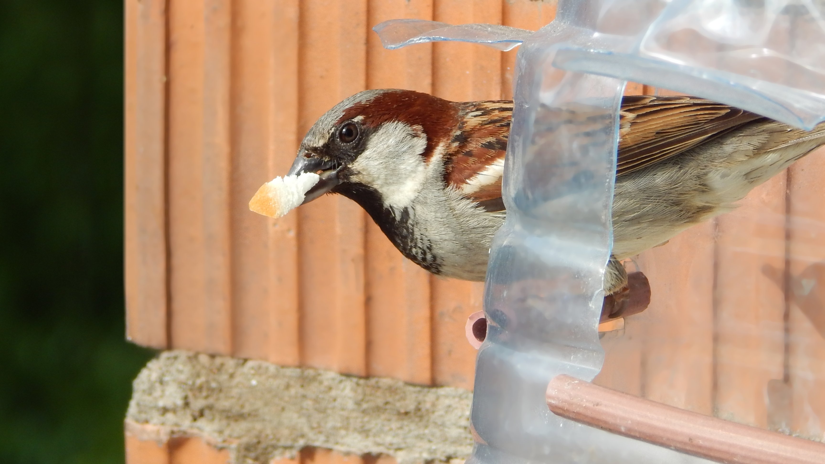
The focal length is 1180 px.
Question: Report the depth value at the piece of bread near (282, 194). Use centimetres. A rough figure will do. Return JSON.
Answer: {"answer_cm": 25}

